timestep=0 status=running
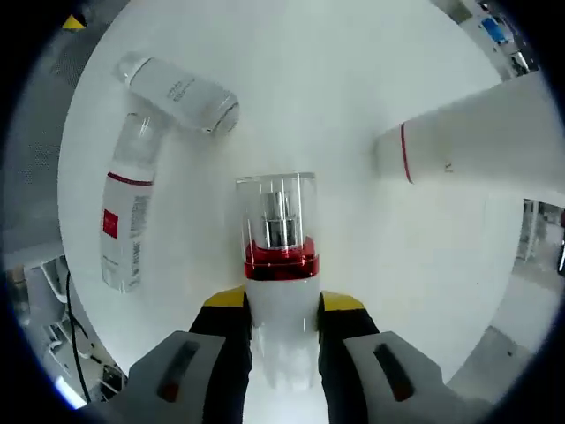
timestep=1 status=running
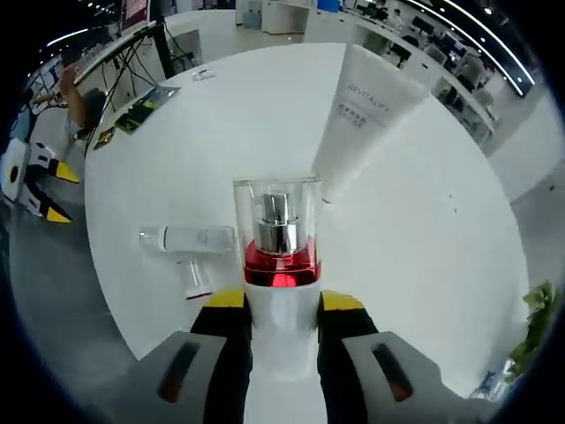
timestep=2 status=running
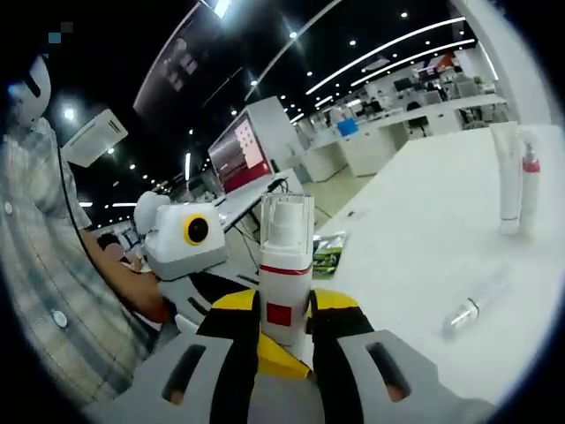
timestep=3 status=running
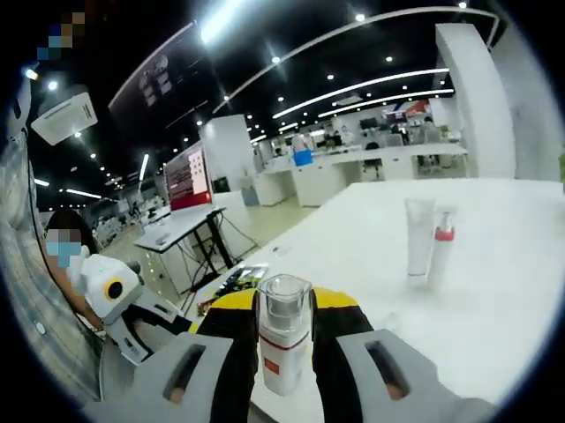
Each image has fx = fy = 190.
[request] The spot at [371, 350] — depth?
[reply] 46 mm
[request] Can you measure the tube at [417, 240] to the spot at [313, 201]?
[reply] 2893 mm
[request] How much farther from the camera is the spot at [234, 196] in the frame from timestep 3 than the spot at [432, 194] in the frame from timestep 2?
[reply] 1721 mm
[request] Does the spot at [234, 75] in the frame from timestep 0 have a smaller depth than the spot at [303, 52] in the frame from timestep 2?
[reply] yes
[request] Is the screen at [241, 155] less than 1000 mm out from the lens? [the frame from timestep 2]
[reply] yes
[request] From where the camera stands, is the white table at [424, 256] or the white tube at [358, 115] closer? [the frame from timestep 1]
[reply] the white tube
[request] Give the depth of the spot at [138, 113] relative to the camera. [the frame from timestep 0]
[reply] 78 mm
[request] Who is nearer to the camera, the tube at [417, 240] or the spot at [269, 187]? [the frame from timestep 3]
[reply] the tube at [417, 240]
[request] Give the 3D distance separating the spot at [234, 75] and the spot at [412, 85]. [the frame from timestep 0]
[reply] 161 mm
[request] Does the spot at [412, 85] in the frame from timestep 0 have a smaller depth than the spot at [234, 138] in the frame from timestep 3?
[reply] yes
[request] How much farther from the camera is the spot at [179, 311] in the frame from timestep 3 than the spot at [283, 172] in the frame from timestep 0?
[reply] 63 mm
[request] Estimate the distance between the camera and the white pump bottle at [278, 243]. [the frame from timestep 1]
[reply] 82 mm
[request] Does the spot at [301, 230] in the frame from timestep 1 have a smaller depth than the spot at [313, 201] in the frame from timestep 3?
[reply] yes
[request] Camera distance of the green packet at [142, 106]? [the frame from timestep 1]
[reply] 293 mm
